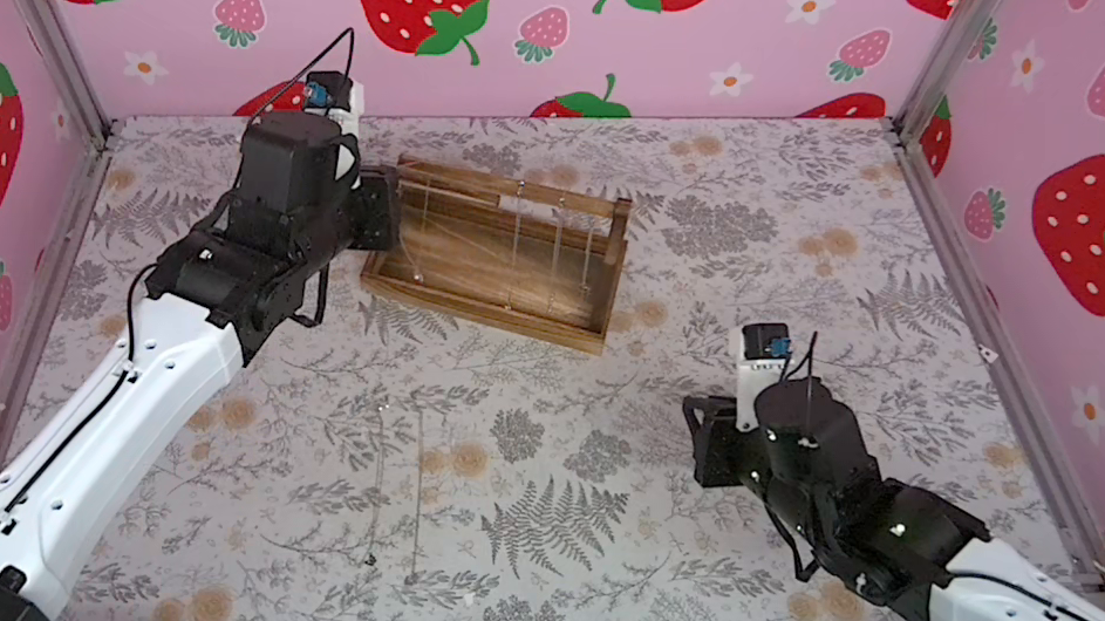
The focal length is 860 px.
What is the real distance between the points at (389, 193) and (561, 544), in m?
0.43
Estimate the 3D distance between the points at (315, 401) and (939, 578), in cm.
62.7
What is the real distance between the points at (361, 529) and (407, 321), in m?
0.25
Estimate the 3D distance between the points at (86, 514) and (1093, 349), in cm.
99.4
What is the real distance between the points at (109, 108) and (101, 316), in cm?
35.7
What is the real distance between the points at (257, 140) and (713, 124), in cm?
84.5
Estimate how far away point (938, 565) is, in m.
0.56
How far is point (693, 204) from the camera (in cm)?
115.5
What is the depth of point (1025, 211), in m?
1.02
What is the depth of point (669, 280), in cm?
106.8
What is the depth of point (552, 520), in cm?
87.9
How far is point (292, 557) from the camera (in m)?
0.86
